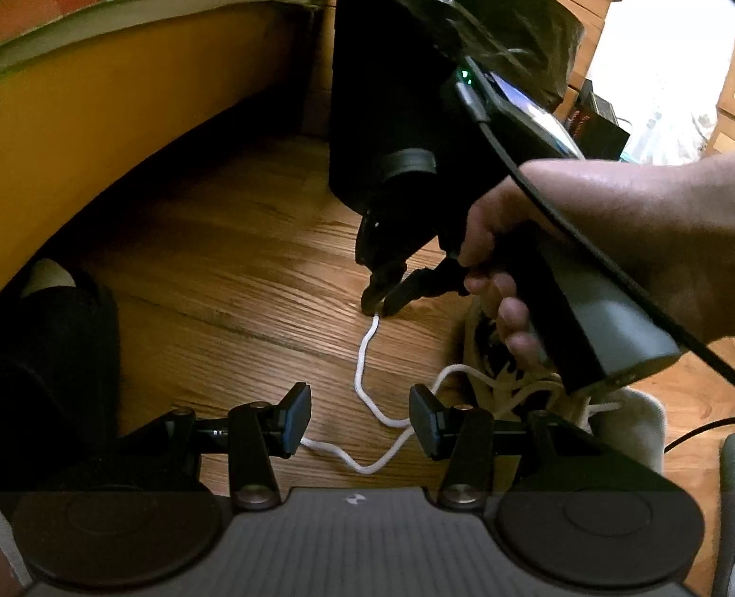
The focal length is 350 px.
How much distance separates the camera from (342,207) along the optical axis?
406 millimetres

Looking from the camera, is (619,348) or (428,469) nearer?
(619,348)

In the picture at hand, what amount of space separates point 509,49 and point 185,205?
351 millimetres

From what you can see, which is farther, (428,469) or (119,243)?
(119,243)

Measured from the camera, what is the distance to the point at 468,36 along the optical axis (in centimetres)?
20.8

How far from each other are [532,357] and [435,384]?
135mm

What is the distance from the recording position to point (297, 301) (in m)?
0.286

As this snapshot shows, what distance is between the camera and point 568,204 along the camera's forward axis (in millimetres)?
106

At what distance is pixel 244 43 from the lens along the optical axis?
0.285 m

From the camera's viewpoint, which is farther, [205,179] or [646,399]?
[205,179]

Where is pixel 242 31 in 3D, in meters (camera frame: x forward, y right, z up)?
(0.266, -0.124, 0.271)

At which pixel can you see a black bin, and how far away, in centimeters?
(411, 105), 28.7 centimeters

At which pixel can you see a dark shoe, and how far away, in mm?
(55,346), 126 mm

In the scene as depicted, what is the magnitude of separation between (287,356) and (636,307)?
0.215 m

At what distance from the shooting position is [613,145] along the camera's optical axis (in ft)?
1.184

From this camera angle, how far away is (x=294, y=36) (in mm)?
405

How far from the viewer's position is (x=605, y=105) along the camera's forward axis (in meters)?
0.407

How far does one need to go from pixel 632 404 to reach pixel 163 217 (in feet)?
1.397

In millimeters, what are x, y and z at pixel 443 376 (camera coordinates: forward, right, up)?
(263, 58, -60)

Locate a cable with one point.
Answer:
(696, 431)
